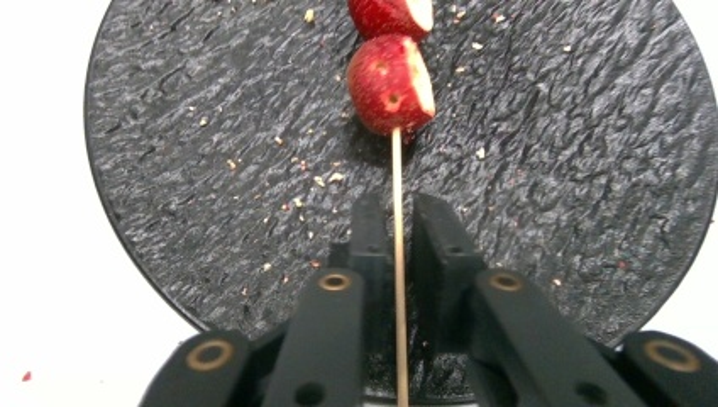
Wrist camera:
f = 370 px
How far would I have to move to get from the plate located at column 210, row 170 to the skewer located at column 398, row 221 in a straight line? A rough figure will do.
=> ~6 cm
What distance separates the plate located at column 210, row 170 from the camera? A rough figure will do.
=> 12 cm.
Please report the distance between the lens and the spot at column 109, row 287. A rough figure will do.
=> 12 cm from the camera.
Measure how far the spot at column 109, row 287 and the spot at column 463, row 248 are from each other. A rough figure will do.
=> roughly 11 cm
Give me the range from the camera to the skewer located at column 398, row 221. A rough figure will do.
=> That's 10 cm.
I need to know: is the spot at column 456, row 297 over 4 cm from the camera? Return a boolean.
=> True
